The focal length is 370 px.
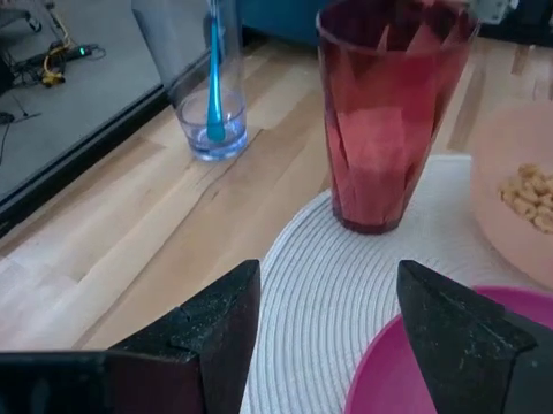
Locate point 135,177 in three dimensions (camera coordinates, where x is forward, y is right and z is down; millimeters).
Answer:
(373, -138, -29)

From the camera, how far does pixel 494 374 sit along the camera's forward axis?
0.06 metres

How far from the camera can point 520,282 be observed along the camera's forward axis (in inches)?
10.22

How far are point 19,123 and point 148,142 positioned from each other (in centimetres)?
203.4

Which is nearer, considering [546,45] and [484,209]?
[484,209]

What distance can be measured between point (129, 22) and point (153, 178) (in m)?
2.98

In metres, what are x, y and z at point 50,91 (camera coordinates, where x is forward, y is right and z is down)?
(2.224, -1.311, -0.672)

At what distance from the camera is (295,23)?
1.521 feet

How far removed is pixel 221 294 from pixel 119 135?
0.38 metres

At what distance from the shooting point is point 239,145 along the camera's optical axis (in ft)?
1.26

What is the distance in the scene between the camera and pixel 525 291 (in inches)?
8.91

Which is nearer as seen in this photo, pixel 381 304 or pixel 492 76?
pixel 381 304

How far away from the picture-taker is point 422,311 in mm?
87

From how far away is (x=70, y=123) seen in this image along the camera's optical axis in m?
1.97

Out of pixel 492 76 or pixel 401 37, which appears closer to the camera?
pixel 401 37

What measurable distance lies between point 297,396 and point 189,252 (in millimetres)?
140

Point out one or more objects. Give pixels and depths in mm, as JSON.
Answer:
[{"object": "teal-handled spoon", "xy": [213, 79], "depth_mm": 325}]

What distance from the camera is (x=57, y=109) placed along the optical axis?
81.96 inches
